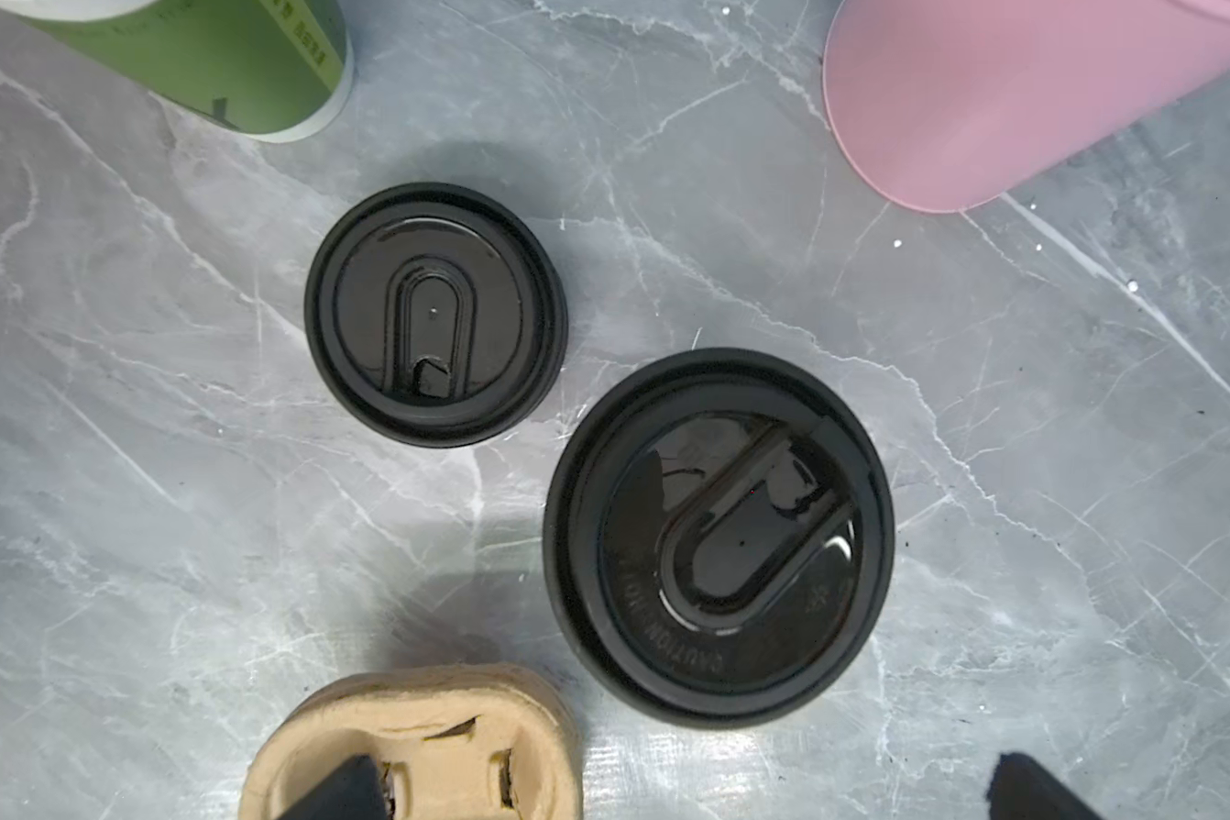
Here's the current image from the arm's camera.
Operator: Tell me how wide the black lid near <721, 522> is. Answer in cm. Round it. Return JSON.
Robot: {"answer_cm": 8}
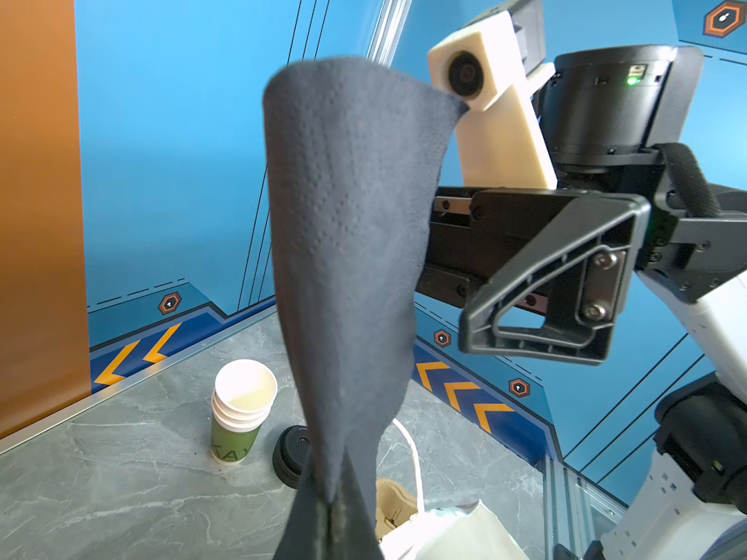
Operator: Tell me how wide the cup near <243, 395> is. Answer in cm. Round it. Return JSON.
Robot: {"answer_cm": 8}
